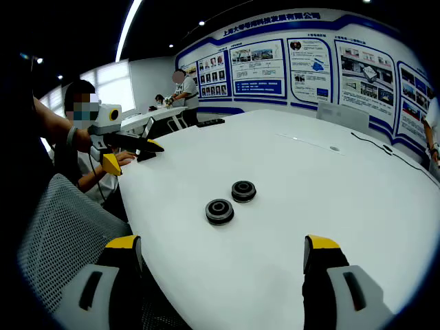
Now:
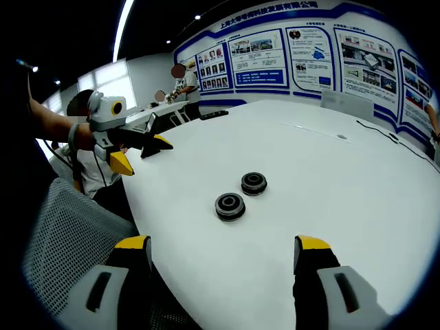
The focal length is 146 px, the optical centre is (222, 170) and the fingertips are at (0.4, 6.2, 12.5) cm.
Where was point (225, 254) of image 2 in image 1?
[214, 255]
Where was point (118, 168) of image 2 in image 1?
[109, 169]
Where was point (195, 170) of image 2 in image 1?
[188, 176]
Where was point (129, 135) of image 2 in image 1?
[124, 139]
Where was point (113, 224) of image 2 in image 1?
[108, 222]
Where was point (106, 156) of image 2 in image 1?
[99, 157]
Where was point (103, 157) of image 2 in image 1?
[97, 157]
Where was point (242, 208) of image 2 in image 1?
[230, 214]
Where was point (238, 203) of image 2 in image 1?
[227, 208]
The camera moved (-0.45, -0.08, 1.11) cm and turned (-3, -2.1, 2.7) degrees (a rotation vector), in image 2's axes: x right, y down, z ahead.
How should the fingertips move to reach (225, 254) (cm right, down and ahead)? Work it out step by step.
Match in image 1: (214, 255)
Lens distortion: too large to triangulate
Depth ≈ 15.7 cm
Right of the camera ≈ 0.4 cm
Down from the camera ≈ 10.2 cm
From the fingertips = (right, down, depth) - fingertips = (0.4, 10.2, 15.7) - (0.4, 6.2, 12.5) = (0.0, 4.0, 3.2) cm
Between the fingers? no
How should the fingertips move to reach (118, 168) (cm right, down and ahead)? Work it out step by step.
Match in image 1: (109, 169)
Lens distortion: too large to triangulate
Depth ≈ 17.1 cm
Right of the camera ≈ -14.9 cm
Down from the camera ≈ -0.2 cm
From the fingertips = (right, down, depth) - fingertips = (-14.9, -0.2, 17.1) - (0.4, 6.2, 12.5) = (-15.3, -6.4, 4.6) cm
Between the fingers? no
